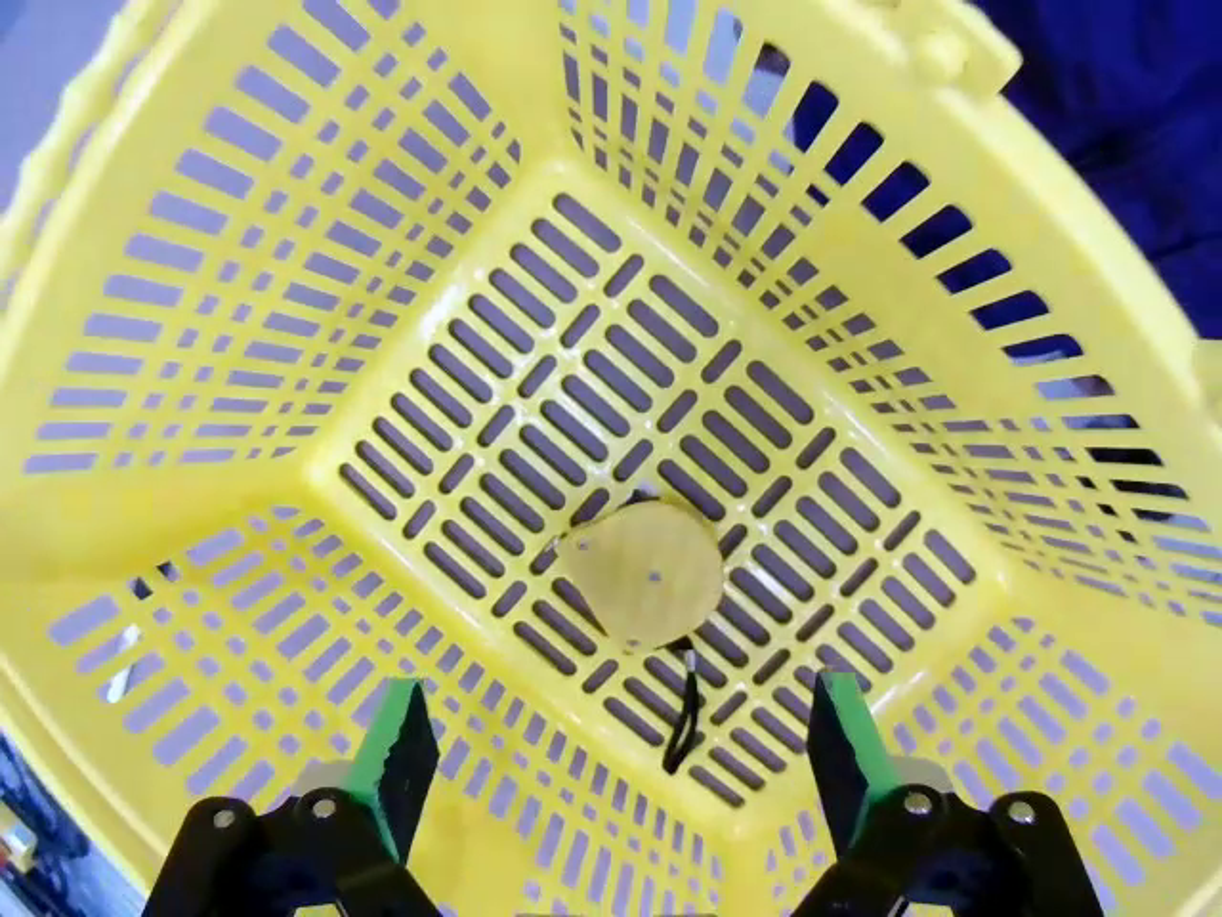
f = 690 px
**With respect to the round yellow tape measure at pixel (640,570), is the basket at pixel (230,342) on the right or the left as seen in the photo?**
left

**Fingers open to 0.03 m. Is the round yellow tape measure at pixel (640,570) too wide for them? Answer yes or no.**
Yes

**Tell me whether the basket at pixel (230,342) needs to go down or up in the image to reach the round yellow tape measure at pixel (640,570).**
down

